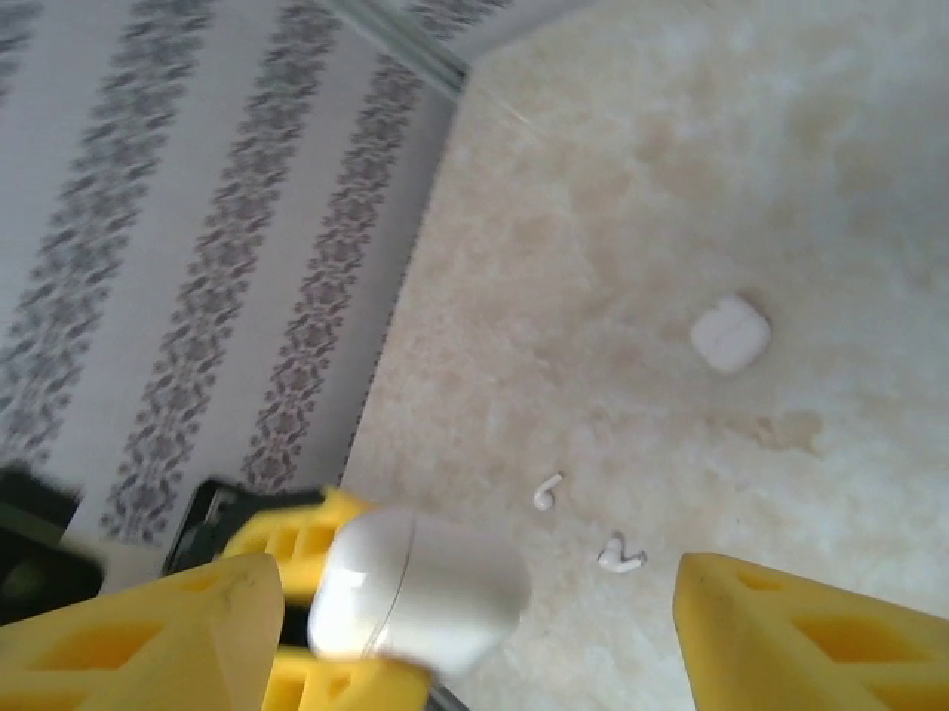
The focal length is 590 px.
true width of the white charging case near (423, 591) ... 42 mm.
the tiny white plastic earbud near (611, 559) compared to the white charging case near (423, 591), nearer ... The white charging case.
